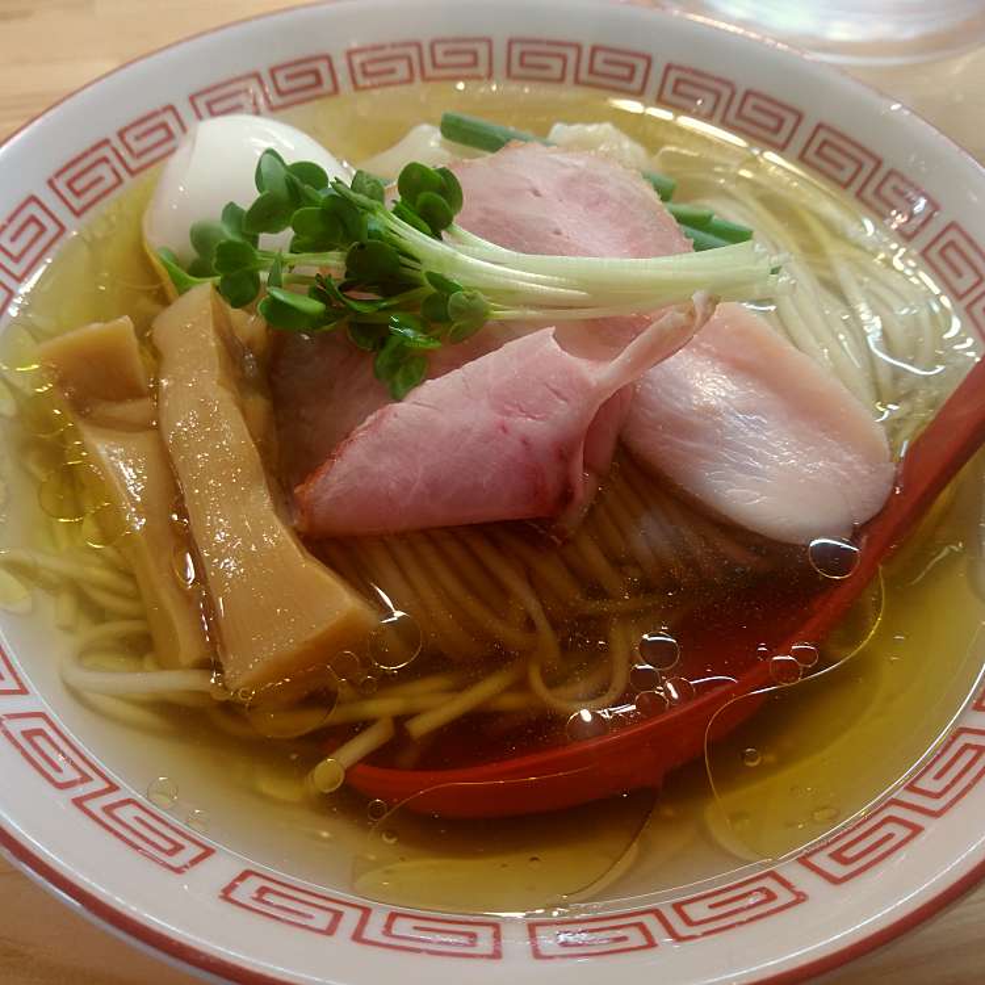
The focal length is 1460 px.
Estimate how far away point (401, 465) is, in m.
0.250
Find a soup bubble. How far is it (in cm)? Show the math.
Location: (395, 641)
Endpoints: (380, 667), (410, 615)
Size in the image = sqrt((410 - 380)^2 + (667 - 615)^2) = 60 px
Actual size ≈ 1.1 cm
Distance = focal length * actual size / size in the image = 1460 * 1.1 / 60 = 26.8 cm
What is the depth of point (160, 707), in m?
0.257
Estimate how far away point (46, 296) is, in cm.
29.8
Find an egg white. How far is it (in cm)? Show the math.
Location: (222, 177)
Endpoints: (143, 222), (304, 133)
Size in the image = sqrt((304 - 143)^2 + (222 - 133)^2) = 184 px
Actual size ≈ 3.8 cm
Distance = focal length * actual size / size in the image = 1460 * 3.8 / 184 = 30.2 cm
